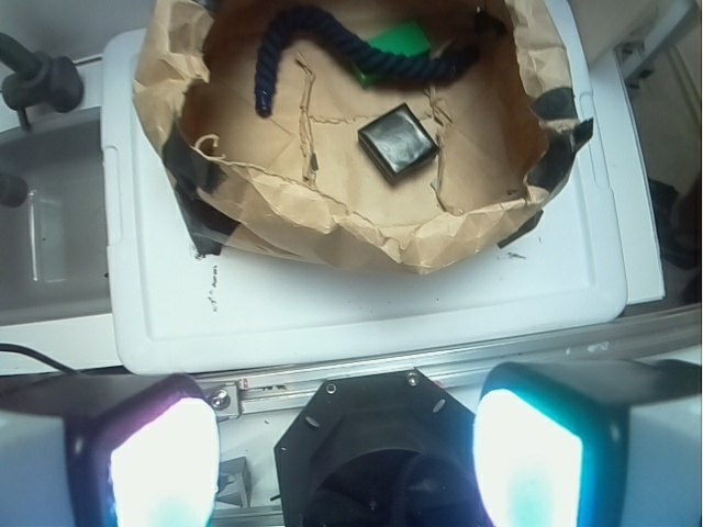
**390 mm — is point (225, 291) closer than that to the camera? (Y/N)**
Y

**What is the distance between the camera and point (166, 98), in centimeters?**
19.0 cm

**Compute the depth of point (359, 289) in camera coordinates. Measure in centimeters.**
28.2 cm

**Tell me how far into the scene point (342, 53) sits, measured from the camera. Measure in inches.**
10.8 in

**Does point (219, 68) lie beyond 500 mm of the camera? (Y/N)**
N

